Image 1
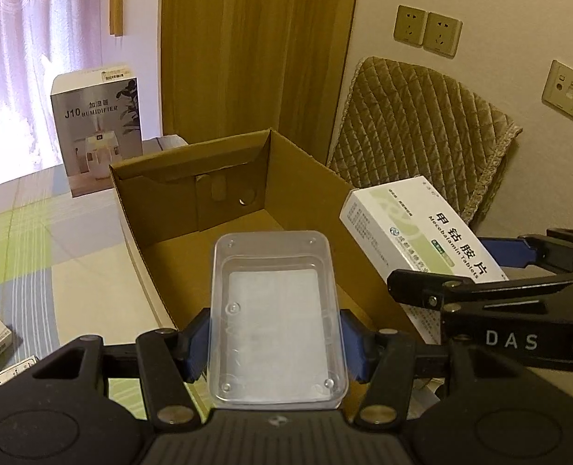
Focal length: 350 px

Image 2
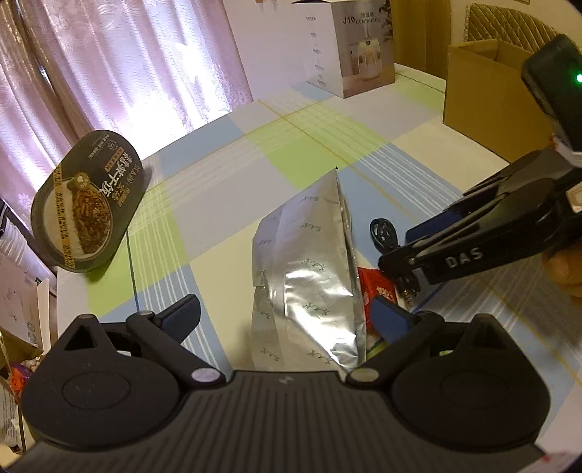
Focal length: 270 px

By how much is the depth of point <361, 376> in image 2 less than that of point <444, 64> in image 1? 566 millimeters
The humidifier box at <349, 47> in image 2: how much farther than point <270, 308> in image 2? 187 millimeters
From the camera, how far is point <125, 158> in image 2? 332 millimeters
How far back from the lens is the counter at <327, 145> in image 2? 346 millimeters
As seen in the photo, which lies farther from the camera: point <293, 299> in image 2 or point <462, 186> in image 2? point <462, 186> in image 2
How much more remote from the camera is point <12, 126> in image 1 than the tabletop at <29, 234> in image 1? 616 millimeters
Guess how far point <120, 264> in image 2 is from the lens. 283 millimeters
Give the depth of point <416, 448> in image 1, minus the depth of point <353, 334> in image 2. -100 millimeters
